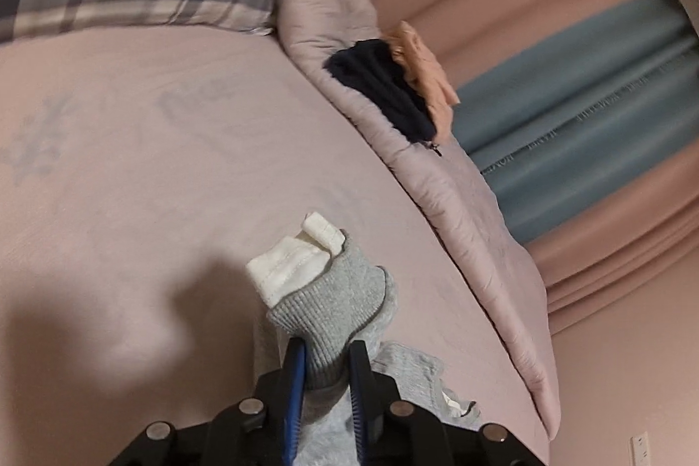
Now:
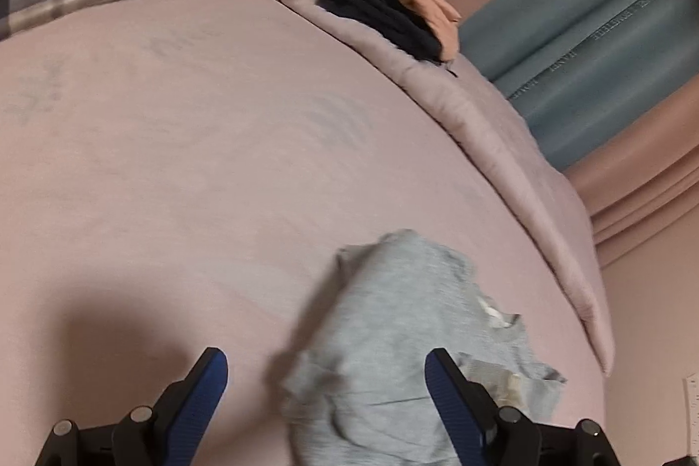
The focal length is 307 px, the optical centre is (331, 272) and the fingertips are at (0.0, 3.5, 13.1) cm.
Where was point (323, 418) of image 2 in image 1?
out of view
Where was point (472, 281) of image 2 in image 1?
[438, 378]
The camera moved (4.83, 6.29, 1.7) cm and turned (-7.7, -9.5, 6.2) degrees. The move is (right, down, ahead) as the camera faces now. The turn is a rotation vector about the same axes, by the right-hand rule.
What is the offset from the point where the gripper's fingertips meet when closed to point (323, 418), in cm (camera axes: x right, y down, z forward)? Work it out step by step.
Same point in image 1: out of view, so can't triangulate
Estimated depth ≈ 17.2 cm
Right of the camera ≈ -0.5 cm
Down from the camera ≈ 8.9 cm
From the fingertips = (right, down, depth) − fingertips = (-0.5, 8.9, 17.2) − (0.0, 3.5, 13.1) = (-0.5, 5.4, 4.1) cm
Between the fingers? no
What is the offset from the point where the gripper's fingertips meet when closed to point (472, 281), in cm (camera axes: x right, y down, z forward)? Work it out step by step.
Same point in image 1: (438, 378)
Lens distortion: too large to triangulate
Estimated depth ≈ 34.0 cm
Right of the camera ≈ 16.8 cm
Down from the camera ≈ 1.0 cm
From the fingertips = (right, down, depth) − fingertips = (16.8, 1.0, 34.0) − (0.0, 3.5, 13.1) = (16.8, -2.5, 20.9) cm
Between the fingers? no
